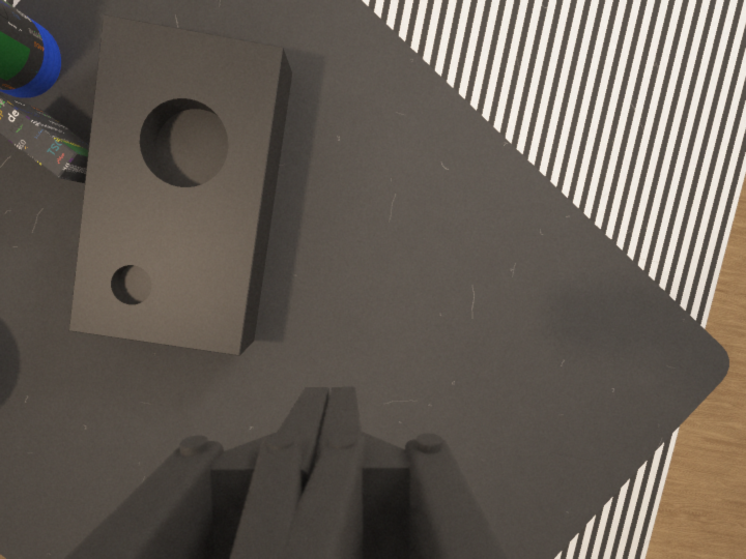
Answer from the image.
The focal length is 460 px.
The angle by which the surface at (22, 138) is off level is 0 deg.
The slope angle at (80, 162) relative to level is 90 deg.
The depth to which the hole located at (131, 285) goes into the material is 0.9cm.
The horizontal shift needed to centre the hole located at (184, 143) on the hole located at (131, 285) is 8.0cm.
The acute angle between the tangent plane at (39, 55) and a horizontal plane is 89 deg.
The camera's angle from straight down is 6 deg.
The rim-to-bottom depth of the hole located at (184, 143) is 2.0cm.
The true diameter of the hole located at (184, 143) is 4.5cm.
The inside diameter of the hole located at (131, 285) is 2.1cm.
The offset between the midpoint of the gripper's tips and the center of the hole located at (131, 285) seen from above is 11.4cm.
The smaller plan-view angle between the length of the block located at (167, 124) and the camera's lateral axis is 81 deg.
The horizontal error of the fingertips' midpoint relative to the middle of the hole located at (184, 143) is 12.7cm.
